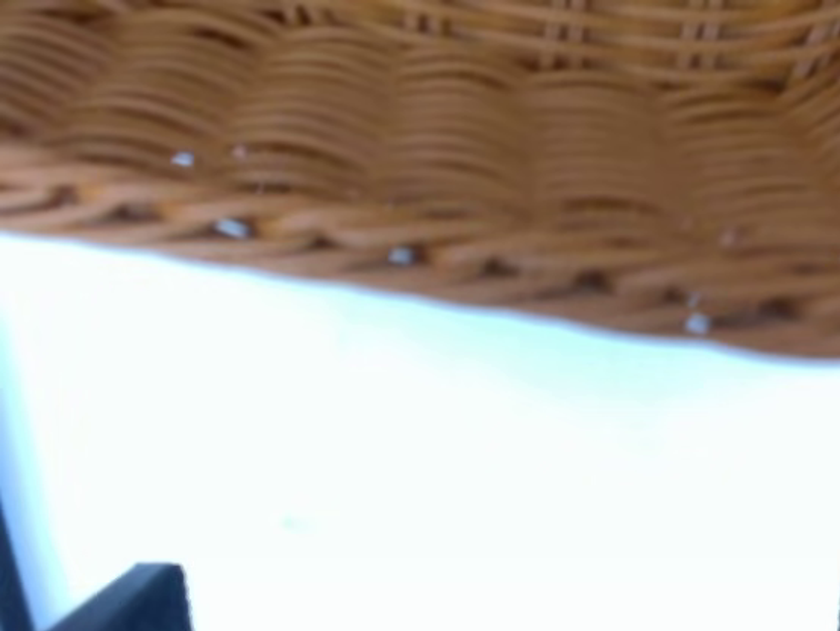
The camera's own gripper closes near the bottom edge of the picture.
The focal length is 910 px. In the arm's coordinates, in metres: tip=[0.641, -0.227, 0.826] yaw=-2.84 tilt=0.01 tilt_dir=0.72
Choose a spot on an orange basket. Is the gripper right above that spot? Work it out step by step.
Orange basket: at (736, 173)
Where the gripper would land: (505, 326)
Error right in the picture ≈ 0.044 m
Error up in the picture ≈ 0.041 m
Picture right, in the arm's axes = (cos(yaw), sin(yaw)) = (cos(-2.84), sin(-2.84)) = (-0.955, -0.297)
Picture up, in the arm's axes = (-sin(yaw), cos(yaw)) = (0.297, -0.955)
Move = error right * picture right + error up * picture up = 0.044 * (-0.955, -0.297) + 0.041 * (0.297, -0.955) = (-0.030, -0.052) m
Target = tip + move = (0.641, -0.227) + (-0.030, -0.052) = (0.611, -0.279) m
Distance to move = sqrt((-0.030)^2 + (-0.052)^2) = 0.060 m
Lined up (within 0.02 m)? 0.060 >= 0.02, so no
